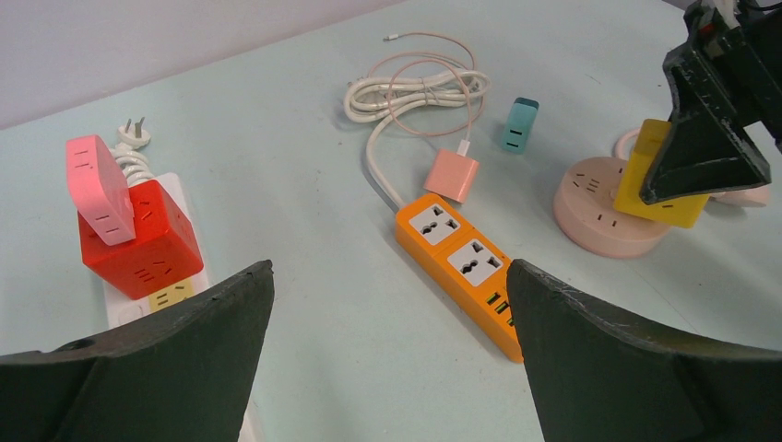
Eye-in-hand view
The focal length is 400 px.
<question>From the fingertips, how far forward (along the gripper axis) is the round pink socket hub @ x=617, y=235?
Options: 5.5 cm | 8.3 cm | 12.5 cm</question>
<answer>12.5 cm</answer>
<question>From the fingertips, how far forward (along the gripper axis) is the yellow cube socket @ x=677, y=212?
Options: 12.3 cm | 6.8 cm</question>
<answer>12.3 cm</answer>
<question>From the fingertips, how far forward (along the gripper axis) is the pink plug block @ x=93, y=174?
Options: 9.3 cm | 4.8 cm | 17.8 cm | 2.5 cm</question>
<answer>9.3 cm</answer>
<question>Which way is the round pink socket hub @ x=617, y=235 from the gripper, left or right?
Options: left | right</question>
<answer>right</answer>
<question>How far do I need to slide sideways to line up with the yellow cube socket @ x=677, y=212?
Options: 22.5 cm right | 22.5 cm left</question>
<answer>22.5 cm right</answer>
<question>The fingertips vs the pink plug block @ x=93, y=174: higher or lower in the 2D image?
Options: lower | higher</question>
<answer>lower</answer>
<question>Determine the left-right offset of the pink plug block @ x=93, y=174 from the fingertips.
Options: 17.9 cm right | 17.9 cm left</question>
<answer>17.9 cm left</answer>
